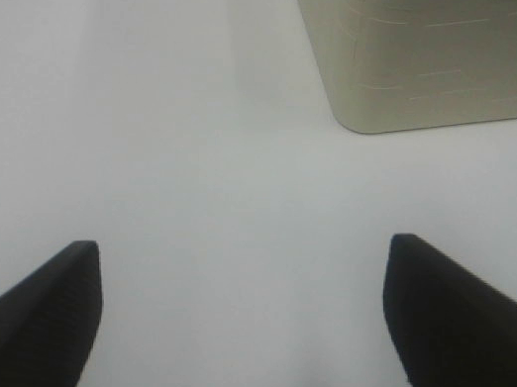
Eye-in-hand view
Query: The beige bin near (428,34) — how far ahead of the fingertips along the approach axis? I need it in inches. Leave out the unit.
Result: 9.6
Query: In the gripper's frame of reference, is the beige bin near (428,34) up or down from the jaws' axis, and how much? I need it in inches. Leave out the unit. Count down as positive.
Result: -0.8
Query: Horizontally speaking, is the beige bin near (428,34) right of the tool tip?
Result: yes
